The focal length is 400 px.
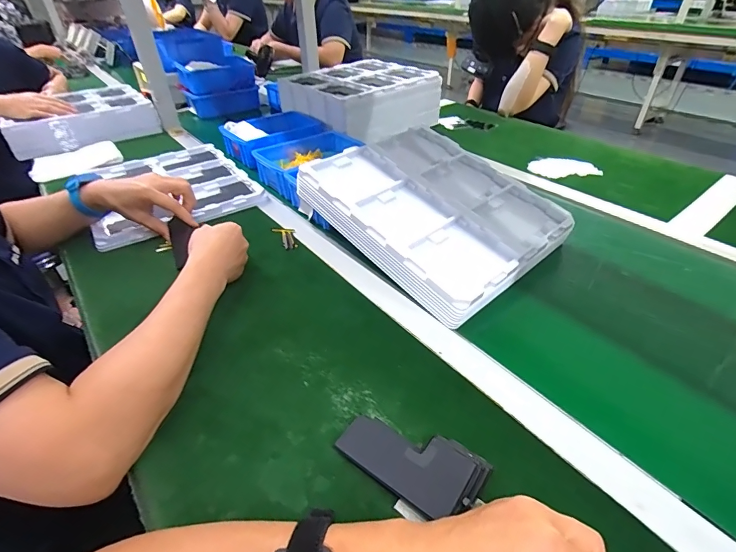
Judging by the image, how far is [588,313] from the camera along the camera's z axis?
1.743ft

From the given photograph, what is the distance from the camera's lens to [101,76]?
66.07 inches

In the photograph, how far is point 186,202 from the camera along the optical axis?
0.60m

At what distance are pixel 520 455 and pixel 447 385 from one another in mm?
93

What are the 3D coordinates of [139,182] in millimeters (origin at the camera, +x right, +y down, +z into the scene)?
(-330, -135, 571)

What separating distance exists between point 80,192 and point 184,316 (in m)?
0.32

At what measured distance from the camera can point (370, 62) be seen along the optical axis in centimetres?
110.3

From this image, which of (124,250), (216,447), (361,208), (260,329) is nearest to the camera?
(216,447)

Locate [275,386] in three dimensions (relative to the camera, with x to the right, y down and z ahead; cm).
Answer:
(-9.6, 11.3, 40.8)

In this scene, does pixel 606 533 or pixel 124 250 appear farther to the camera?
pixel 124 250

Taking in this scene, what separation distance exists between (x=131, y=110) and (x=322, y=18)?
1.07 meters

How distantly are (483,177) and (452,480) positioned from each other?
46.2cm

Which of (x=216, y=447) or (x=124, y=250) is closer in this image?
(x=216, y=447)

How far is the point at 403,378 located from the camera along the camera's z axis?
0.43 meters

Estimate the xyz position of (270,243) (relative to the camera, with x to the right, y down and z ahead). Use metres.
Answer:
(-0.149, -0.050, 0.607)

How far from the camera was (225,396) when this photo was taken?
1.297 ft

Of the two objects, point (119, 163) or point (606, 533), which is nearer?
point (606, 533)

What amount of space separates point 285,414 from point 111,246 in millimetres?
419

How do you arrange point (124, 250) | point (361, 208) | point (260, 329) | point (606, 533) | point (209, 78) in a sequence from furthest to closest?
point (209, 78)
point (124, 250)
point (361, 208)
point (260, 329)
point (606, 533)

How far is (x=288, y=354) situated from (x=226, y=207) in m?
0.35

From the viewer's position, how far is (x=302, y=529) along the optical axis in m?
0.25

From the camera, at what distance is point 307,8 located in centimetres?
114.9

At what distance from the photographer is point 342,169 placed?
60.2 cm
